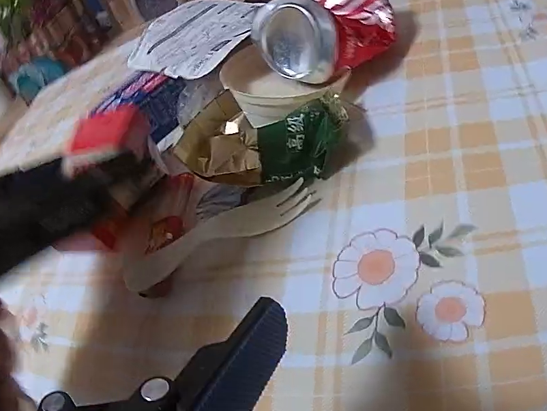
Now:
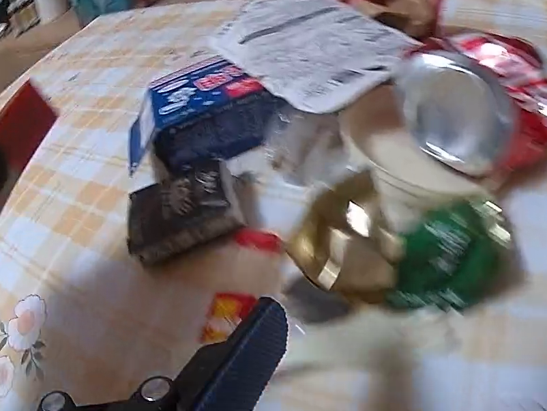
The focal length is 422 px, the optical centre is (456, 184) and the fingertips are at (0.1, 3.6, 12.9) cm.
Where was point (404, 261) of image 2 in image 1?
[262, 146]
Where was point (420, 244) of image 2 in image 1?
[276, 133]
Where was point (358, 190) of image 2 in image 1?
[230, 112]
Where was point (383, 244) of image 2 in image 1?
[245, 137]
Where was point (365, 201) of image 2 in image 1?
[236, 117]
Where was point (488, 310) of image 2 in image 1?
[343, 172]
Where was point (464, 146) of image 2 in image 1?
[305, 61]
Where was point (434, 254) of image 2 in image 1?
[287, 137]
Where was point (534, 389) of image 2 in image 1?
[383, 219]
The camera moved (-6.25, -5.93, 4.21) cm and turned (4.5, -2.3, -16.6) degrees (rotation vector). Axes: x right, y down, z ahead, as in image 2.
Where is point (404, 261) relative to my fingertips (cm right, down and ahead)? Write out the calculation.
Match in image 1: (262, 146)
Lens distortion: too large to triangulate
Depth by eye ≈ 16.2 cm
Right of the camera = (x − centre x) × depth ÷ focal length = (404 − 456) × 16.2 ÷ 422 = -2.0 cm
Down from the camera = (y − centre y) × depth ÷ focal length = (261 − 184) × 16.2 ÷ 422 = 3.0 cm
Offset = (right, down, depth) − fingertips = (-2.0, 3.0, 16.2) − (0.1, 3.6, 12.9) = (-2.1, -0.6, 3.3) cm
Would closing now pinch that exact spot? no
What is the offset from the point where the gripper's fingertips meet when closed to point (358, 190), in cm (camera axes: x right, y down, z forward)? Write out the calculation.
Match in image 1: (230, 112)
Lens distortion: too large to triangulate
Depth by eye ≈ 15.7 cm
Right of the camera = (x − centre x) × depth ÷ focal length = (358 − 456) × 15.7 ÷ 422 = -3.6 cm
Down from the camera = (y − centre y) × depth ÷ focal length = (190 − 184) × 15.7 ÷ 422 = 0.2 cm
Offset = (right, down, depth) − fingertips = (-3.6, 0.2, 15.7) − (0.1, 3.6, 12.9) = (-3.7, -3.4, 2.8) cm
Would closing now pinch that exact spot? no
